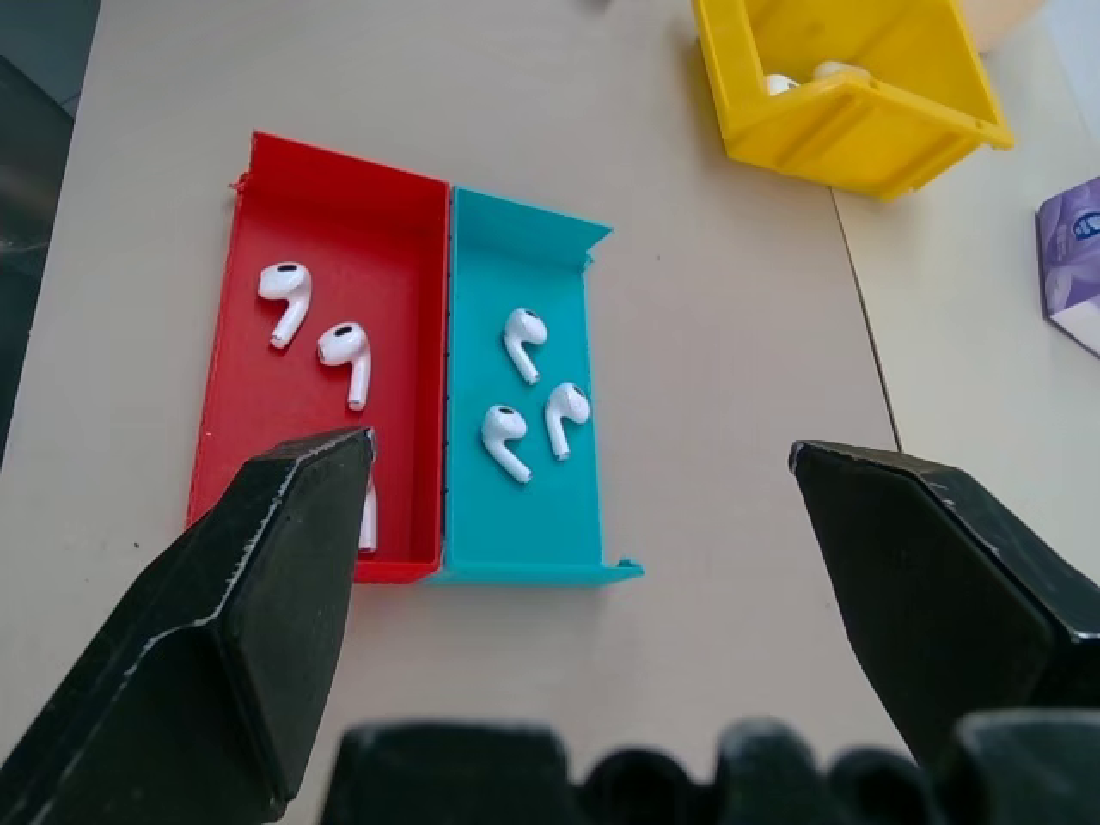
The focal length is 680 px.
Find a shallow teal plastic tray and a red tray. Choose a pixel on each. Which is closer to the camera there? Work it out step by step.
Shallow teal plastic tray: pixel (518, 256), depth: about 30.4 cm
Red tray: pixel (353, 219), depth: about 27.3 cm
Depths: 27.3 < 30.4
Answer: red tray
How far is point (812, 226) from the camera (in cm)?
41.1
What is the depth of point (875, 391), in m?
0.38
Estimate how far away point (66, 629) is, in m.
0.19
